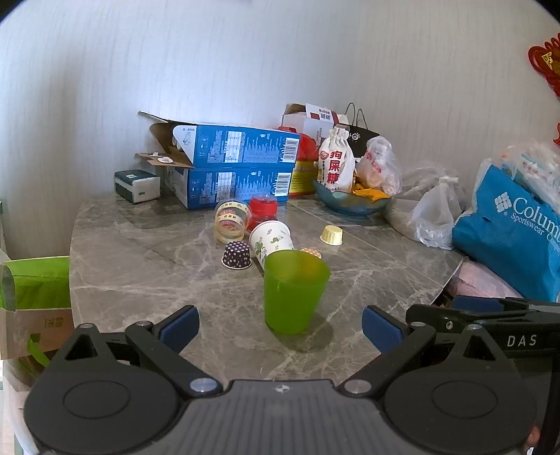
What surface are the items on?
They are on a grey tabletop with a mottled, stone-like look.
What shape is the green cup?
Round, tapering towards the base
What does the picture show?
A black gripper reaches toward a green cup on a grey table, with small containers, blue boxes and plastic bags behind it.
distance from camera to the point located at (263,209)? Roughly is fine.
Around 52 centimeters.
How far would I have to move to get from the green plastic cup located at (294,290) to the grey marble table located at (147,265) in a straight line? Roughly is fine.
approx 26 centimeters
